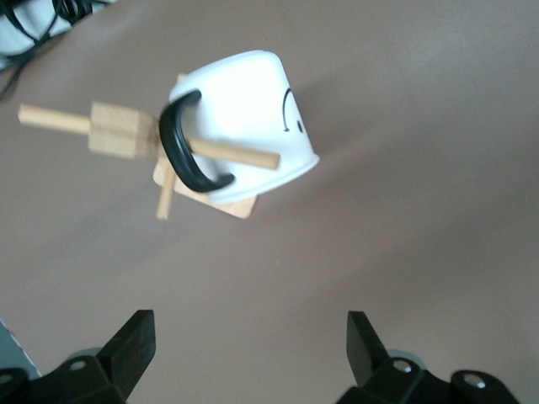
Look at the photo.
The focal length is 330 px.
**What's the left-right and up-down distance between where the gripper is pointing and the cup at (244, 109)?
A) left: 7 mm and down: 118 mm
B) left: 7 mm and up: 118 mm**
B) left: 7 mm and up: 118 mm

**Looking through the wrist camera, do I go up or down to face the rack at (114, 130) head-on?
A) up
B) down**
A) up

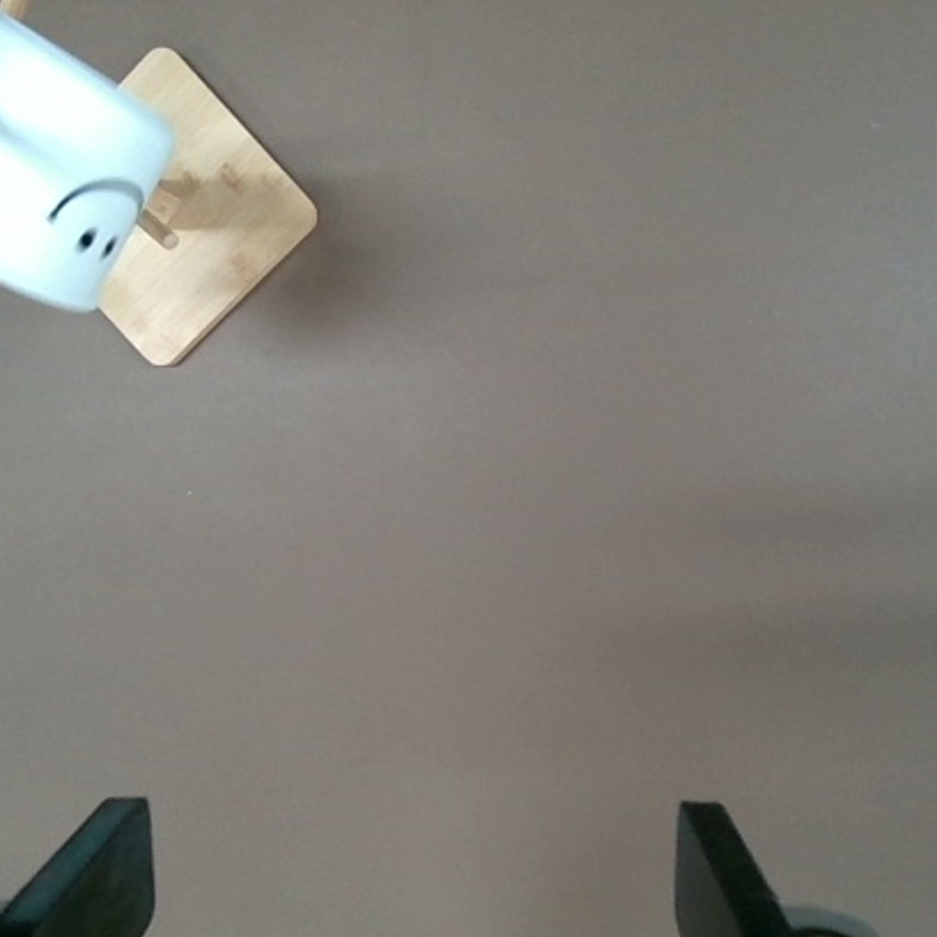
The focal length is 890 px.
**What's the left-right and up-down distance between where the gripper is pointing and the cup?
A) left: 158 mm and down: 178 mm
B) left: 158 mm and up: 178 mm
C) right: 158 mm and up: 178 mm
D) right: 158 mm and down: 178 mm**
B) left: 158 mm and up: 178 mm

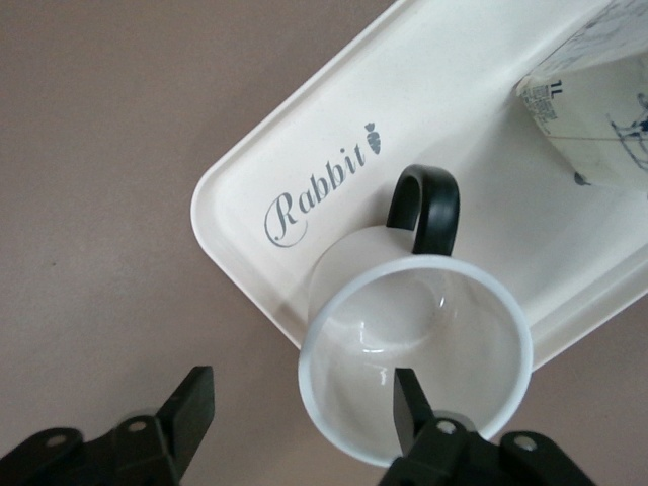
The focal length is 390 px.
**What's the left-right and up-down distance between where the gripper is pointing and the word Rabbit at (314, 186)?
A) right: 3 mm and up: 91 mm
B) right: 3 mm and down: 91 mm**
A) right: 3 mm and up: 91 mm

